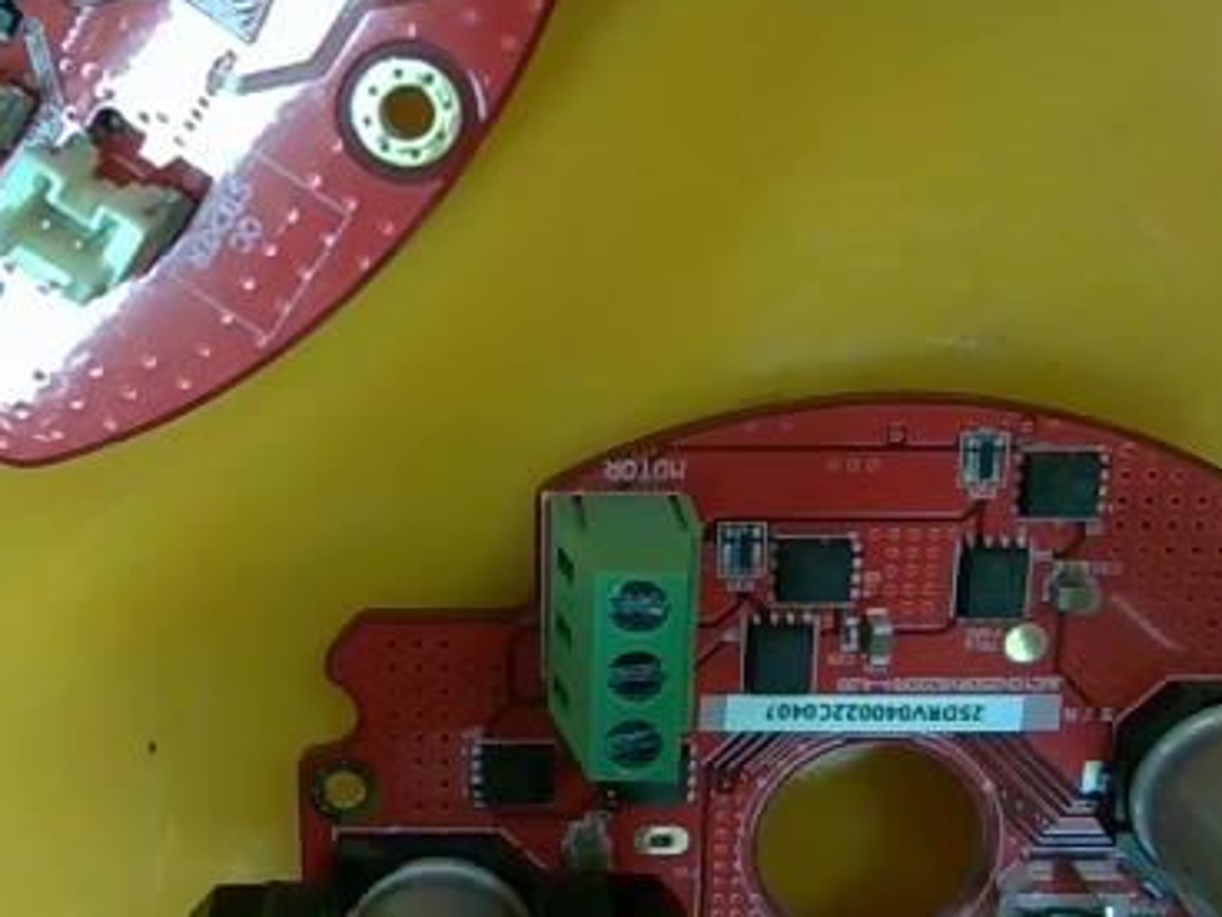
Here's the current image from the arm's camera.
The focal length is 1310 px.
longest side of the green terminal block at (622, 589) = 0.8 inches
